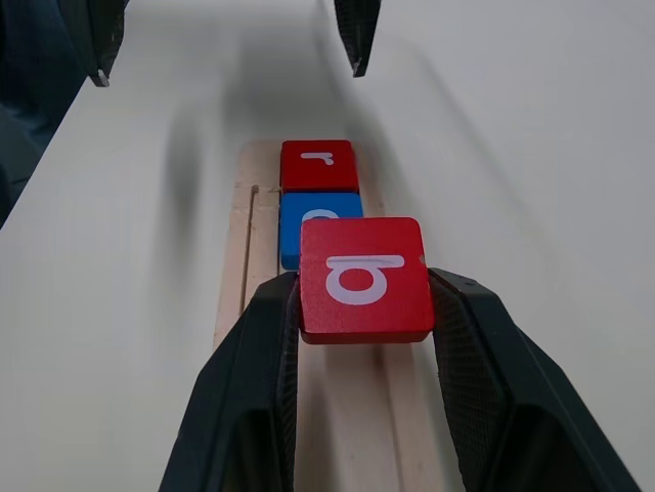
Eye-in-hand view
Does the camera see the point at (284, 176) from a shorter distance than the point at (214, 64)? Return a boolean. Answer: True
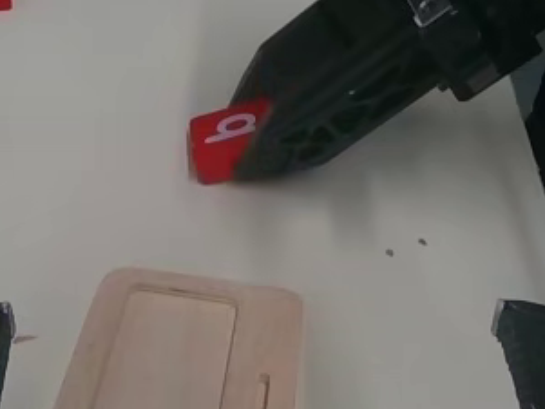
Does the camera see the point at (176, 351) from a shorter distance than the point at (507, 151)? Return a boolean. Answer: True
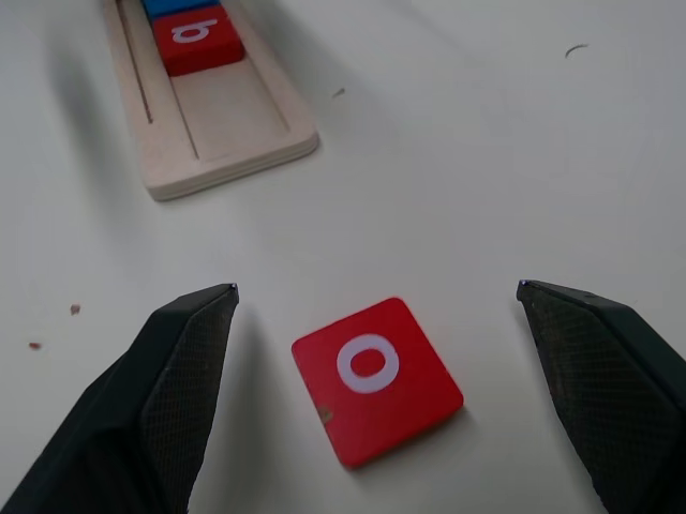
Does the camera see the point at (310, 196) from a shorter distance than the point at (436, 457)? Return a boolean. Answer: False
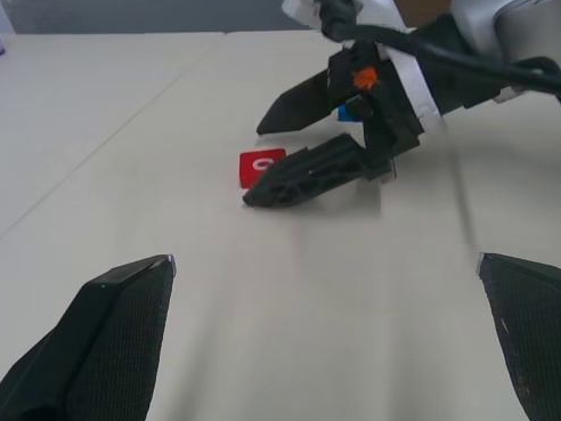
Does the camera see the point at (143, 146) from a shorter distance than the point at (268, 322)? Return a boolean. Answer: False
